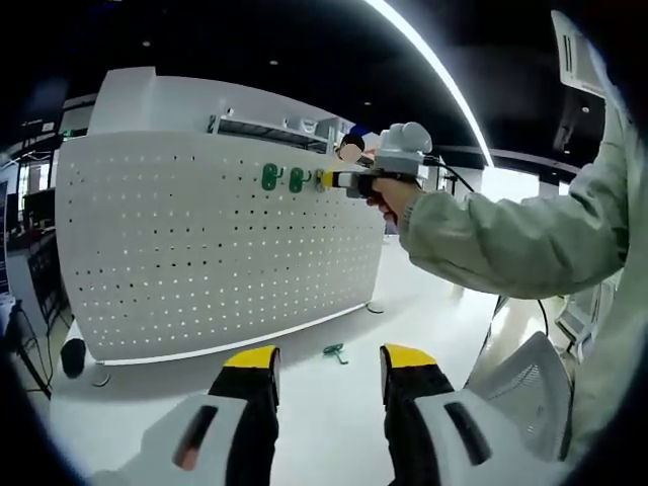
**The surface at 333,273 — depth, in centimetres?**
48.0 centimetres

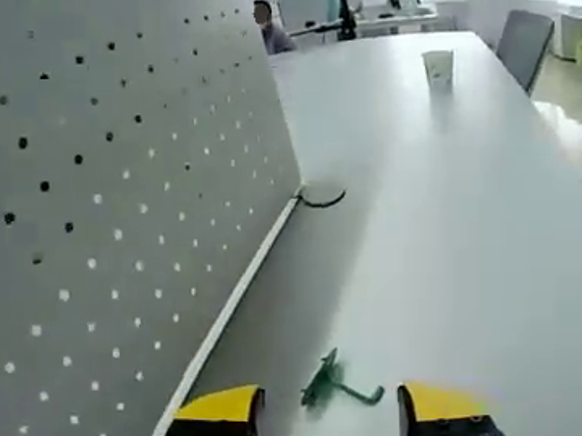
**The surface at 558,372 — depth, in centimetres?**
15.3 centimetres

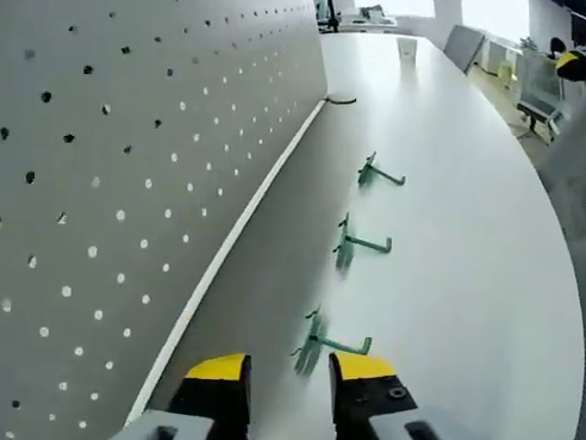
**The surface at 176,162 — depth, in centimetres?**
14.7 centimetres

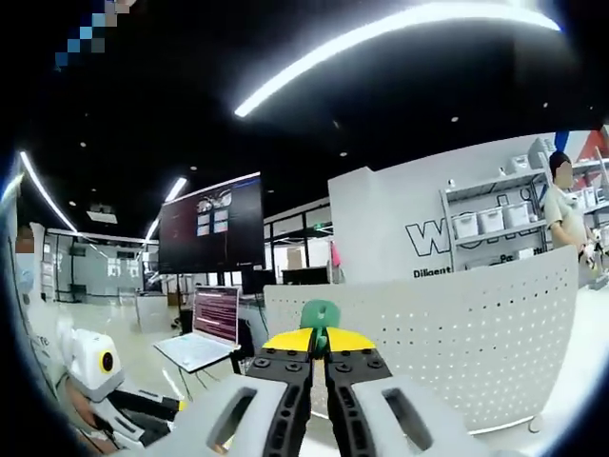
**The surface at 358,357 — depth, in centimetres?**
6.9 centimetres

